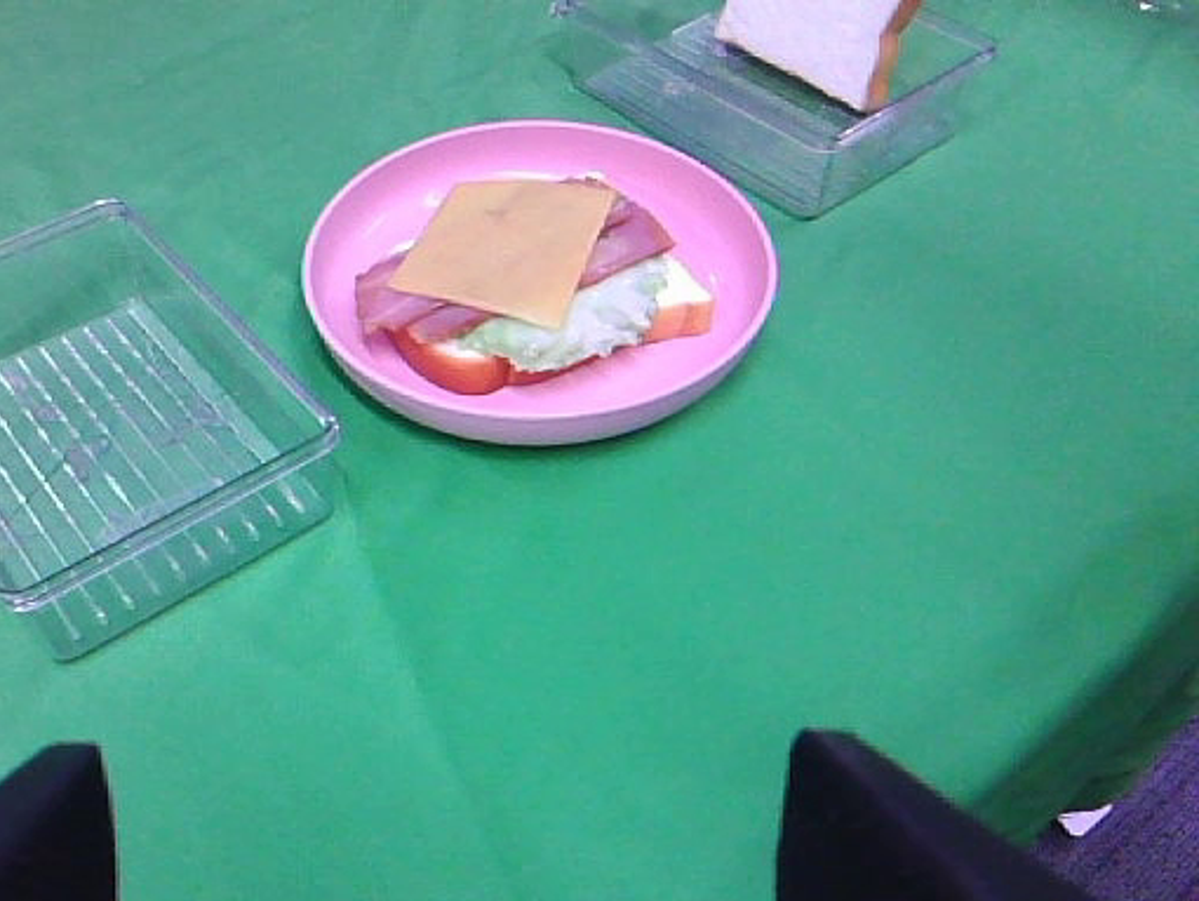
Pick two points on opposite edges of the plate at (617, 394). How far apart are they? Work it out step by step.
True span ≈ 20.8 cm
Edges: (304, 282), (774, 282)
Span in the image = 774 − 304 = 470 px
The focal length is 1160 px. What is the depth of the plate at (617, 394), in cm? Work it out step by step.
Depth = focal length × true span / span in the image = 1160 × 20.8 / 470 = 51.3 cm
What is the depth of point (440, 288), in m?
0.507
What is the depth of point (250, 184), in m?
0.619
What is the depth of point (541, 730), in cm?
40.2
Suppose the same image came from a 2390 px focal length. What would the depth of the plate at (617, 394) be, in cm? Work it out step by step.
Depth = focal length × true span / span in the image = 2390 × 20.8 / 470 = 105.8 cm
